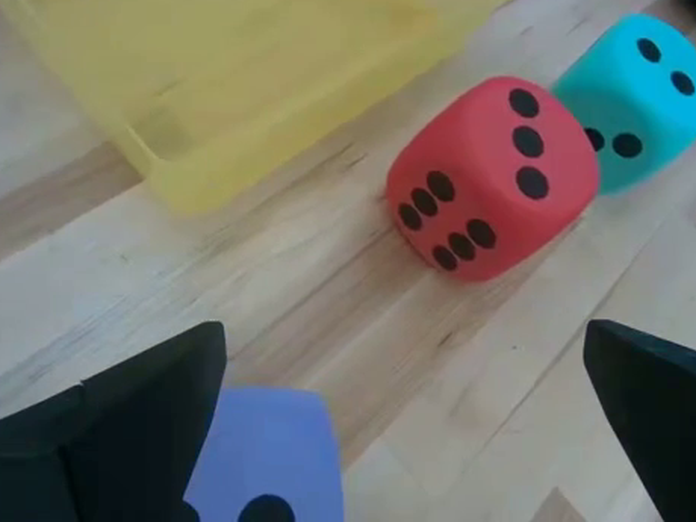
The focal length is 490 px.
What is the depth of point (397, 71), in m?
0.307
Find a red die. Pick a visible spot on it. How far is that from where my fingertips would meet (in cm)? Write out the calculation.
Where the fingertips would meet: pixel (413, 340), depth ~ 11.0 cm
Red die: pixel (494, 176), depth ~ 21.5 cm
Forward = object depth - fingertip depth = 21.5 - 11.0 = 10.5 cm
Right of the fingertips ~ 4.5 cm
Down from the fingertips ~ -5.3 cm
Total distance = sqrt(forward**2 + right**2 + down**2) = sqrt(10.5**2 + 4.5**2 + (-5.3)**2) = 12.6 cm
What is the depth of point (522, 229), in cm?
21.8
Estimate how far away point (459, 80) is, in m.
0.336
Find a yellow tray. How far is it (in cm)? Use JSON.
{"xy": [218, 67], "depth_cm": 28.2}
